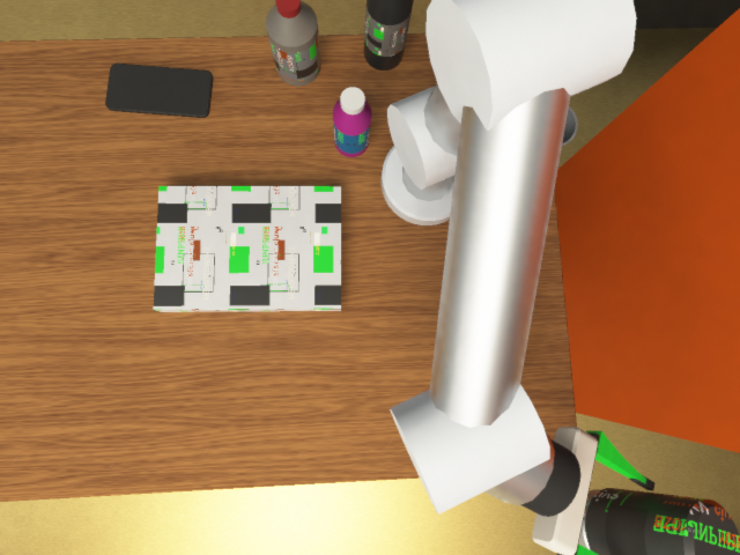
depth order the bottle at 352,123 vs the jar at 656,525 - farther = bottle
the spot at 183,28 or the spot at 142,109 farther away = spot at 183,28
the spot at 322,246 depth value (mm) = 758
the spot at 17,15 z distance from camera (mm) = 1725
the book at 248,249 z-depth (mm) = 753
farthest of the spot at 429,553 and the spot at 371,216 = spot at 429,553
